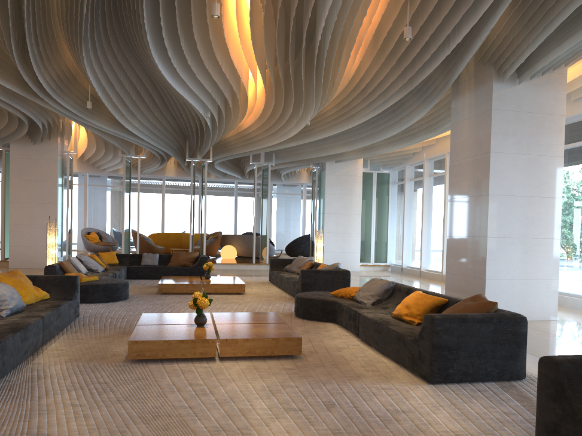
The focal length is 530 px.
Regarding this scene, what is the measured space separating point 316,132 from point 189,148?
6.97m

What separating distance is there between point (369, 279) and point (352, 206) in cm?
351

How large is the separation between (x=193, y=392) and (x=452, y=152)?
254 inches

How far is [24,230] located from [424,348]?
1412cm

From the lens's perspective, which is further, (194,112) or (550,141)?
(194,112)

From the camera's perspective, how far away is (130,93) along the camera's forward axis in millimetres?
10217

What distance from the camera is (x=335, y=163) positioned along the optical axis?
17226mm

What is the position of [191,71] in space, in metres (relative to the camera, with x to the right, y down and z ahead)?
(-1.64, -2.40, 8.98)

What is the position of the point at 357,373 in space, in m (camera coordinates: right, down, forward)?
(0.58, 1.37, 4.59)

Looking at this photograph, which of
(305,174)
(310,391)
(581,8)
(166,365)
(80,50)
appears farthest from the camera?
(305,174)

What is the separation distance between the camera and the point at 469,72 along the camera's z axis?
8.43 m

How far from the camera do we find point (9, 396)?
3.81m

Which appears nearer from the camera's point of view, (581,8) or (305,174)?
(581,8)

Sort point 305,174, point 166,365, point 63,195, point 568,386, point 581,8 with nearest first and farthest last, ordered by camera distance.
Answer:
1. point 568,386
2. point 166,365
3. point 581,8
4. point 63,195
5. point 305,174

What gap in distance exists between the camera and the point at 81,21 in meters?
7.67

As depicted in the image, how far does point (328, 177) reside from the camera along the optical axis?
56.3 ft

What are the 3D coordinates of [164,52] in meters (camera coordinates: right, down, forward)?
(-1.85, -2.44, 8.05)

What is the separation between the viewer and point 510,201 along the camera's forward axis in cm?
778

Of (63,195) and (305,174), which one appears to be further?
(305,174)

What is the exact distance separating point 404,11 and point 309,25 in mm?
3402

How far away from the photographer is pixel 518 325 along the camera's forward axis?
4398 mm

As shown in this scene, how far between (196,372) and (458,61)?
17.7 ft

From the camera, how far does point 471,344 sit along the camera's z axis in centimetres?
431
